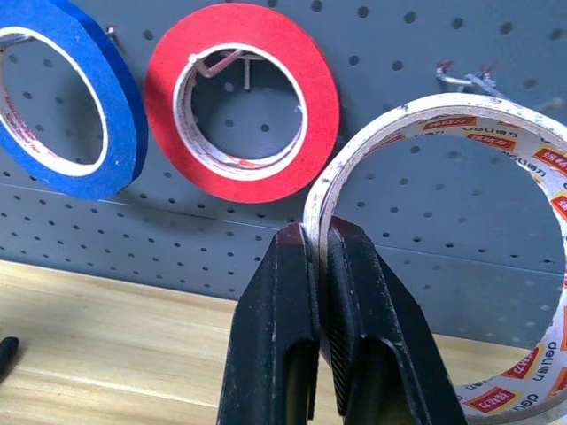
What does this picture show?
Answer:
A black gripper holds a large, nearly empty roll of tape in front of a pegboard where a blue roll and a red roll hang above a wooden surface.
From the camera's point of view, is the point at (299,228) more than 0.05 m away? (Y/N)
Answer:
Y
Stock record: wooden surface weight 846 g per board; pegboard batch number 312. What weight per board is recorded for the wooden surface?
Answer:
846 g
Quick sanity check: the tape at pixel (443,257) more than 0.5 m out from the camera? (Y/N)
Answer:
N
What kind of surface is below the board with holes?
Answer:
Light-coloured wood
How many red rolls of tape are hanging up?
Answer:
There is one red roll of tape.
